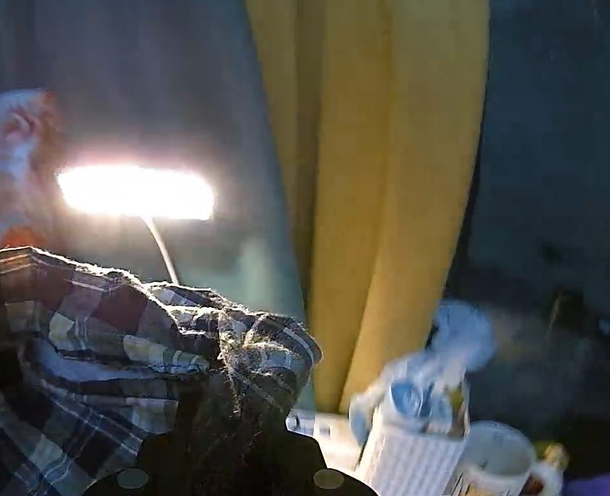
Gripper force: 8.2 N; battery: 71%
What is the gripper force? 8.2 N
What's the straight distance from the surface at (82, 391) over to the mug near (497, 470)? 38.7 cm
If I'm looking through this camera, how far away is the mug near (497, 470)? 32.5 cm
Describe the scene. A bright lamp on a thin stem glows in a dim room, with crumpled plaid fabric in front of it. Long curtains hang behind. At the lower right are a white basket holding some items and a cup with a handle.
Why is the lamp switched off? The lamp is actually on and shining brightly.
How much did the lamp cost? Can't tell from a photo.
